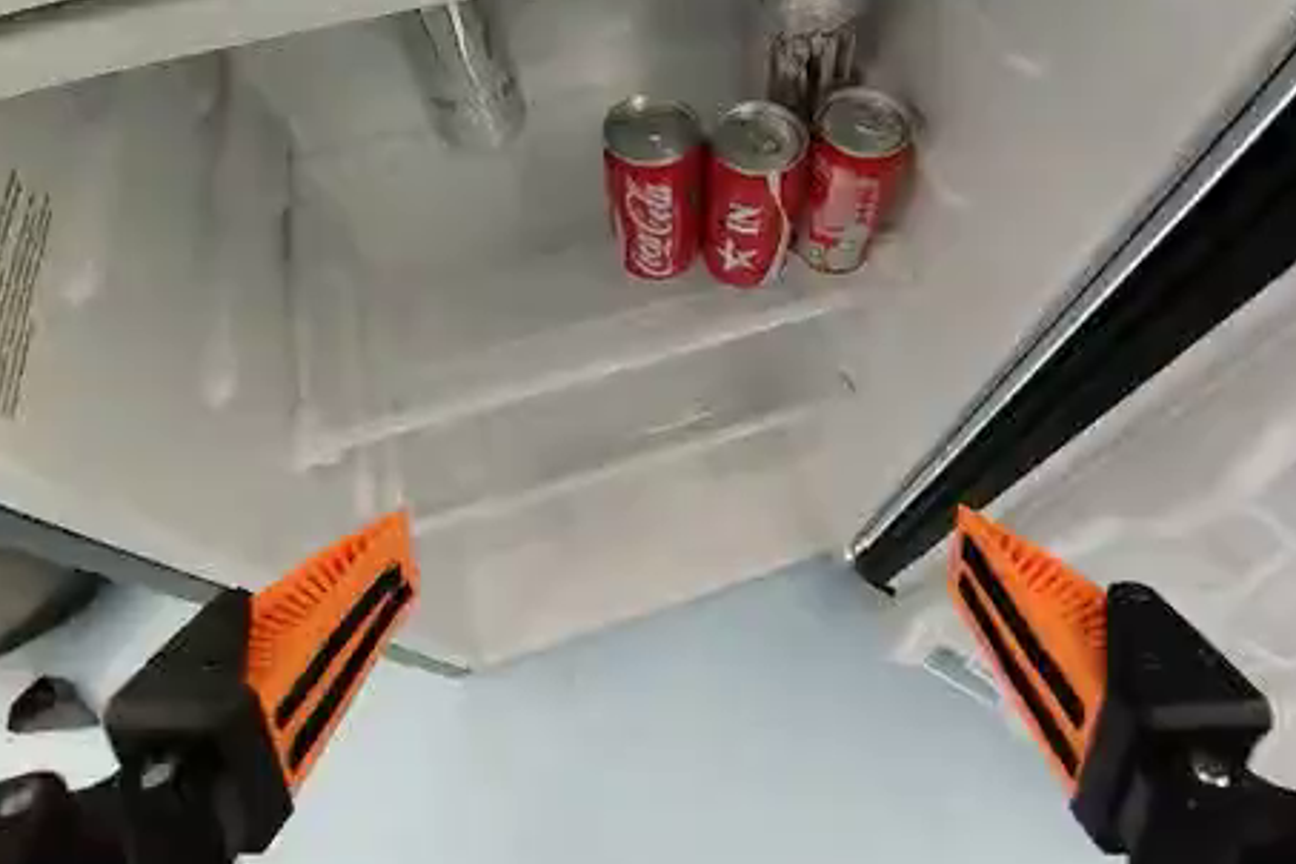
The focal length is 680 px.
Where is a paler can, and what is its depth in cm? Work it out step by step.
Pixel: (759, 138)
Edge pixels: (750, 285), (761, 100)
Size in pixels = sqrt((761 - 750)^2 + (285 - 100)^2) = 185 px
Actual size: about 10.2 cm
Depth = focal length * actual size / size in pixels = 680 * 10.2 / 185 = 37.5 cm
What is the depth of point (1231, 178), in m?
0.24
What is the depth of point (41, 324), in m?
0.23
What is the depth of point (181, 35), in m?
0.20
